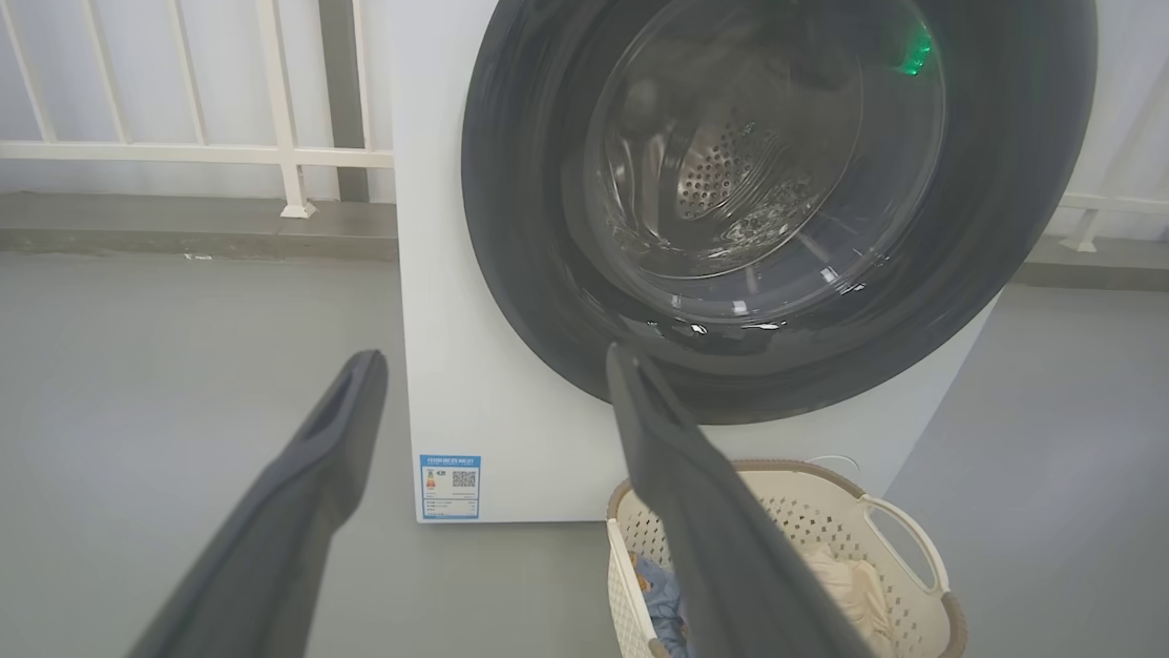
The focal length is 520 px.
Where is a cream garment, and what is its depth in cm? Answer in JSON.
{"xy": [850, 577], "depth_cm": 49.5}
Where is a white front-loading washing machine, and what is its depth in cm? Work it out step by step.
Pixel: (747, 107)
Endpoints: (398, 211), (1051, 211)
Span in the image = 1051 - 398 = 653 px
True span ≈ 53.3 cm
Distance = focal length · true span / span in the image = 520 · 53.3 / 653 = 42.4 cm
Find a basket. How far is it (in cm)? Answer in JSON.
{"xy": [821, 509], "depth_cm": 56.9}
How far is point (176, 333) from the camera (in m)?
0.969
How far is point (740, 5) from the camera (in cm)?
37.4
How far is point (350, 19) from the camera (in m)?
1.094
